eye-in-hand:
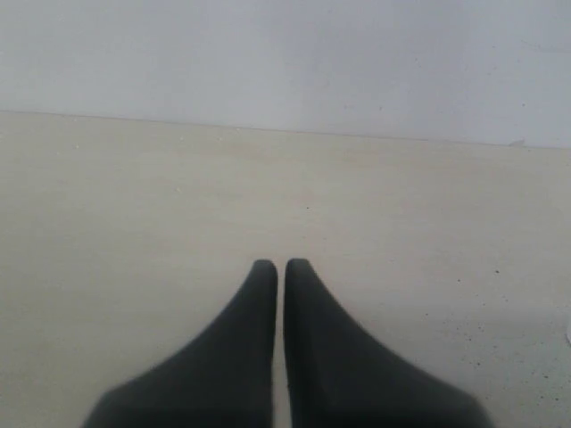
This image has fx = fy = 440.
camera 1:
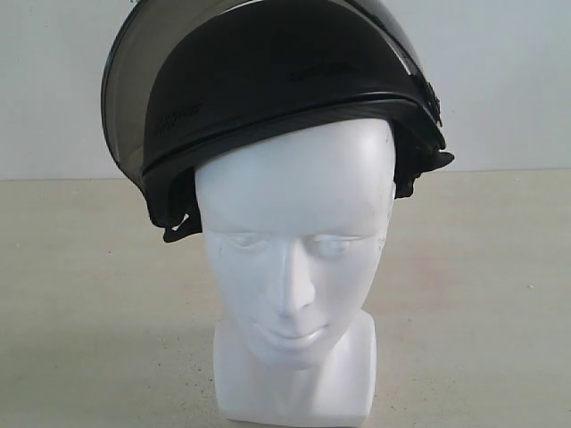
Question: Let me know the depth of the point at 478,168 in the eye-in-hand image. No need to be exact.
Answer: 61 cm

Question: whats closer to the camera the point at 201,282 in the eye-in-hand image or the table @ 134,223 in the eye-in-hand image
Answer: the point at 201,282 in the eye-in-hand image

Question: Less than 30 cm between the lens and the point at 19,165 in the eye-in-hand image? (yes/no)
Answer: no

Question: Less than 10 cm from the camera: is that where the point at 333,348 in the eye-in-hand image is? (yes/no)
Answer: yes

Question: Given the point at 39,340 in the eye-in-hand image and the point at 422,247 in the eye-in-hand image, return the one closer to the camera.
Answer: the point at 39,340 in the eye-in-hand image

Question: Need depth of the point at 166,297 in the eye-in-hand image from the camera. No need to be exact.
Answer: 38 cm

